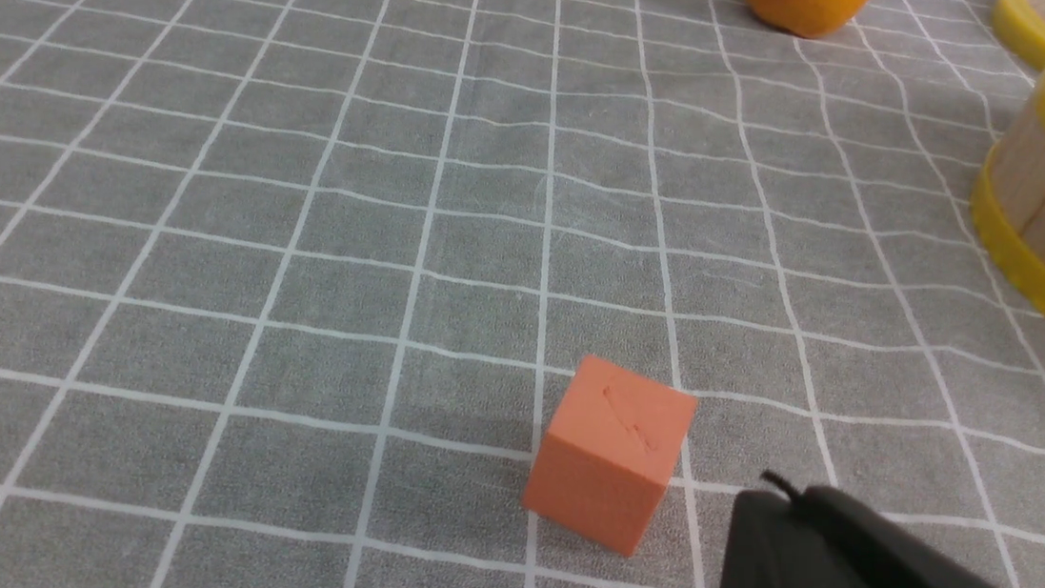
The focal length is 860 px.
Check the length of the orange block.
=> Approximately 4.6 cm.
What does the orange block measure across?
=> Approximately 3.2 cm.
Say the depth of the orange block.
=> Approximately 22.4 cm.
